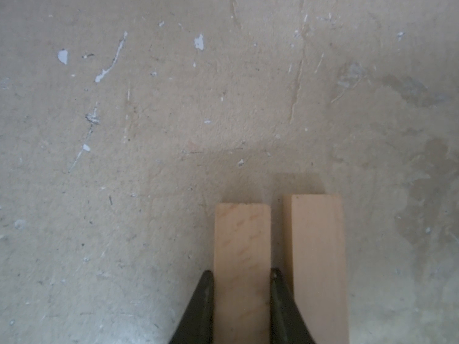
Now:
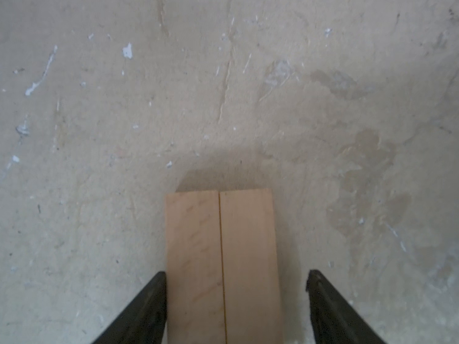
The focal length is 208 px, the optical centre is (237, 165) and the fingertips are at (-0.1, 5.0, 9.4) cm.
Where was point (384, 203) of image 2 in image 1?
[451, 213]
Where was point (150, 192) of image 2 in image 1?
[222, 190]
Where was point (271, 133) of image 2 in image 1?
[342, 136]
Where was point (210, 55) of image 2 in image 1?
[282, 52]
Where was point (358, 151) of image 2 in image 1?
[427, 160]
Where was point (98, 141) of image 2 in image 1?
[170, 134]
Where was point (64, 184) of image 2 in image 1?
[135, 176]
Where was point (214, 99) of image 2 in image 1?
[285, 97]
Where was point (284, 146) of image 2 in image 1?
[355, 150]
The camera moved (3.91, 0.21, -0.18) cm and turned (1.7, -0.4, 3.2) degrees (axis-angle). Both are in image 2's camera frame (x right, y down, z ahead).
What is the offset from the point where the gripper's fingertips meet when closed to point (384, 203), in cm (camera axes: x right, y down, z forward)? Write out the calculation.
Same point in image 1: (451, 213)
Lens distortion: small
Without the rotation = (451, 213) rotated by (-1.7, 0.4, -3.2) degrees = (458, 208)
Shift in x = 458 − 384 = 74 px
Pixels from centre = 458 − 237 = 221 px
Depth = (focal length × move right − pixels from centre × move ahead) / shift = (208 × 3.91 − 221 × (-0.18)) / 74 = (813.28 − (-39.78)) / 74 = 853.06 / 74 = 11.5 cm
Right of the camera = (x − centre x) × depth / focal length = (384 − 237) × 11.5 / 208 = 8.1 cm
Down from the camera = (y − centre y) × depth / focal length = (203 − 165) × 11.5 / 208 = 2.1 cm
Offset = (right, down, depth) − fingertips = (8.1, 2.1, 11.5) − (-0.1, 5.0, 9.4) = (8.2, -2.9, 2.1) cm
Between the fingers? no
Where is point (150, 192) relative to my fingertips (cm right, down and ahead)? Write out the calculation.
Same point in image 1: (222, 190)
Lens distortion: small
Without the rotation = (222, 190) rotated by (-1.7, 0.4, -3.2) degrees = (225, 197)
Shift in x = 225 − 150 = 75 px
Pixels from centre = 225 − 237 = -12 px
Depth = (focal length × move right − pixels from centre × move ahead) / shift = (208 × 3.91 − (-12) × (-0.18)) / 75 = (813.28 − 2.16) / 75 = 811.12 / 75 = 10.8 cm
Right of the camera = (x − centre x) × depth / focal length = (150 − 237) × 10.8 / 208 = -4.5 cm
Down from the camera = (y − centre y) × depth / focal length = (192 − 165) × 10.8 / 208 = 1.4 cm
Offset = (right, down, depth) − fingertips = (-4.5, 1.4, 10.8) − (-0.1, 5.0, 9.4) = (-4.4, -3.6, 1.4) cm
Between the fingers? no
